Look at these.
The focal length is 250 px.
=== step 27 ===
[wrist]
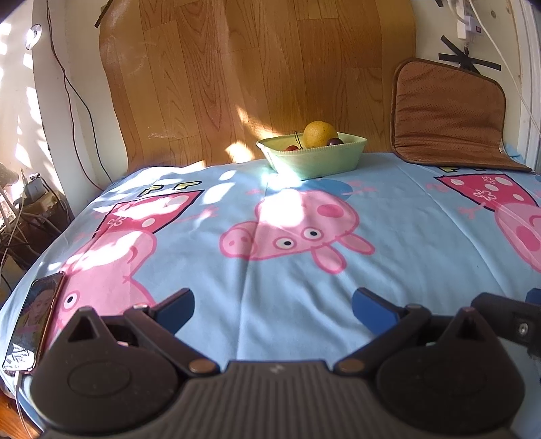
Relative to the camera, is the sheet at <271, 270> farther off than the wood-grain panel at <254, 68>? no
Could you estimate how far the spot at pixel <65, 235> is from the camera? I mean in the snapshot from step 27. approximately 34.9cm
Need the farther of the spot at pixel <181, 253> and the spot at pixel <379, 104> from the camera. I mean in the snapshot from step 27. the spot at pixel <379, 104>
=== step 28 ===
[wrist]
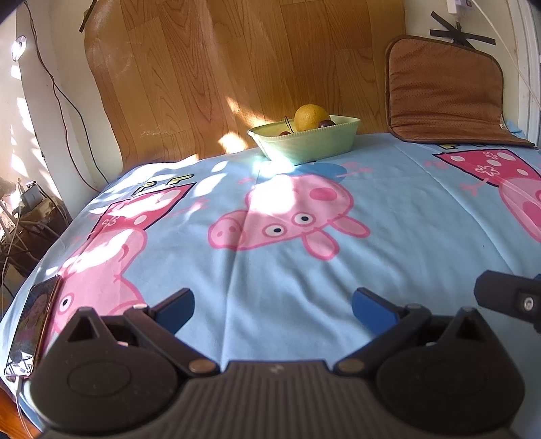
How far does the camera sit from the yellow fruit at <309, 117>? approximately 38.8cm
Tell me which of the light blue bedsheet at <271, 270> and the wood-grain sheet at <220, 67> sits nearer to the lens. the light blue bedsheet
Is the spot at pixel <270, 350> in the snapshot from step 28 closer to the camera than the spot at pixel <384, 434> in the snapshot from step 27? no
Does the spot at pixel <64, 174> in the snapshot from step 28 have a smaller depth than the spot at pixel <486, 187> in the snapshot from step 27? no
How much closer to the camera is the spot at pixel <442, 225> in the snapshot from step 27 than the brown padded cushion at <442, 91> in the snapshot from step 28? 18.1cm
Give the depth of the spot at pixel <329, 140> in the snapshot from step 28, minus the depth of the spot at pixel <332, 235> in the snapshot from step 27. 11.1cm
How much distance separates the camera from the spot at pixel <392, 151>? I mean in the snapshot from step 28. approximately 37.5cm
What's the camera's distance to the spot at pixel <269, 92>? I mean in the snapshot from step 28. approximately 49.6cm
